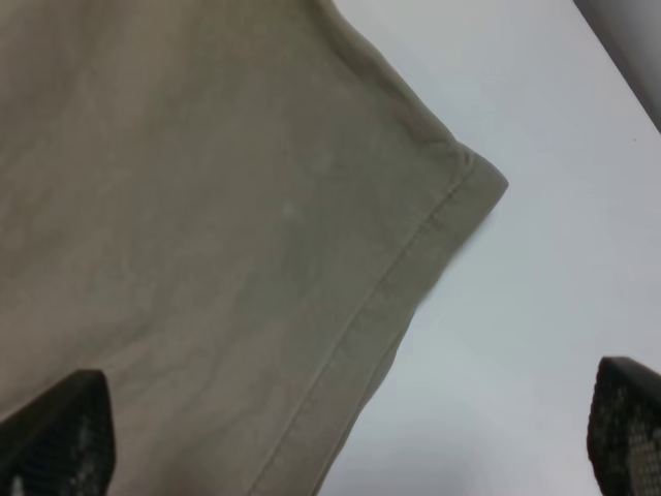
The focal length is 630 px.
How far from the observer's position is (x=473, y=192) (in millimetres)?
268

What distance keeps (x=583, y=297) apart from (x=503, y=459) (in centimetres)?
9.1

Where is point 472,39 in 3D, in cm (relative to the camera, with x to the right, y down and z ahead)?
(6.2, -9.3, 28.3)

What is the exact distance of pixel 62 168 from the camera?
8.42 inches

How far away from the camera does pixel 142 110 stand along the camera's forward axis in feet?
0.73

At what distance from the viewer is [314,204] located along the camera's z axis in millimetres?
252

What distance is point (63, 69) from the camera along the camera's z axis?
21.0cm

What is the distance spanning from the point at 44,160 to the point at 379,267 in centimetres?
13.2

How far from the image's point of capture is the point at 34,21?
0.669 feet

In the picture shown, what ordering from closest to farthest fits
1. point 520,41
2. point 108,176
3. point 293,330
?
point 108,176, point 293,330, point 520,41

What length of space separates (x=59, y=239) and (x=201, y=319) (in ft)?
0.19

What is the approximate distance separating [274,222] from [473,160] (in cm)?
8.7

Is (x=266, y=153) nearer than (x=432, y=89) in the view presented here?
Yes

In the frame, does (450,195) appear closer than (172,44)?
No

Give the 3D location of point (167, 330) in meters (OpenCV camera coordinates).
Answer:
(-0.062, 0.031, 0.237)

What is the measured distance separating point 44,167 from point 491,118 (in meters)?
0.19

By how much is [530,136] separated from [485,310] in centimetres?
8.5

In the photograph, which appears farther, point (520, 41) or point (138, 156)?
point (520, 41)

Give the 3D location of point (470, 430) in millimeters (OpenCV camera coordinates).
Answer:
(67, 88, 306)

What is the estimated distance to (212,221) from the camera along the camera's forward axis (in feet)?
0.78

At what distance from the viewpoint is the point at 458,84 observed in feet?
0.93

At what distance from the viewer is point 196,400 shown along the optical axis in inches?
9.48

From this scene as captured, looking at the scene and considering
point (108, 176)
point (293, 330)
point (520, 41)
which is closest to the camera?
point (108, 176)
